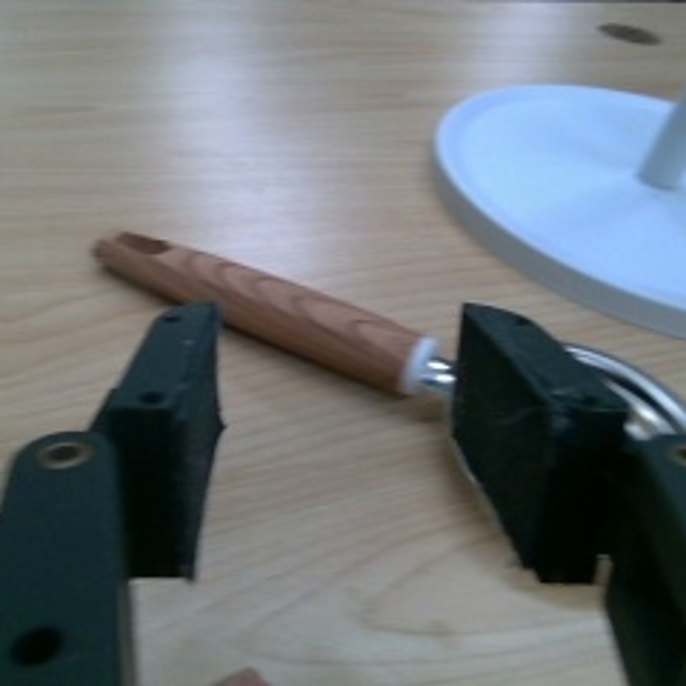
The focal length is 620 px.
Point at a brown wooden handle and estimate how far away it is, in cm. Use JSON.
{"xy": [284, 312], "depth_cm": 19.0}
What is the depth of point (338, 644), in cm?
13.7
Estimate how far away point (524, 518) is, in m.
0.083
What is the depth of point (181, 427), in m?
0.077
